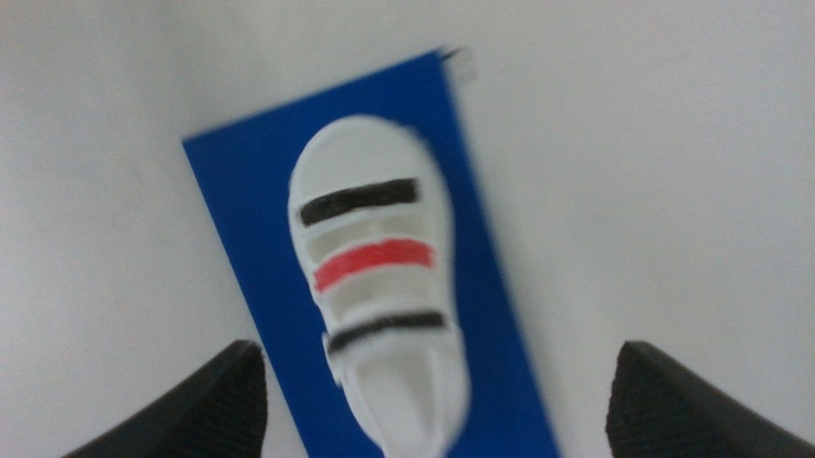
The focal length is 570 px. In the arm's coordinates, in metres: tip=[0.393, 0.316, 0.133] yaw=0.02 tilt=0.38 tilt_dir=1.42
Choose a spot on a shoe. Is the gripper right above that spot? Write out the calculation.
Shoe: pixel (376, 286)
Spot straight below the gripper: (410, 335)
Error right in the picture ≈ -0.012 m
Error up in the picture ≈ 0.015 m
Picture right, in the arm's axes = (cos(yaw), sin(yaw)) = (cos(0.02), sin(0.02)) = (1.000, 0.020)
Picture up, in the arm's axes = (-sin(yaw), cos(yaw)) = (-0.020, 1.000)
Move = error right * picture right + error up * picture up = -0.012 * (1.000, 0.020) + 0.015 * (-0.020, 1.000) = (-0.012, 0.015) m
New position = tip + move = (0.393, 0.316) + (-0.012, 0.015) = (0.381, 0.331) m
Length of the move = sqrt((-0.012)^2 + 0.015^2) = 0.019 m
Lined up (within 0.02 m)? 0.019 < 0.02, so yes
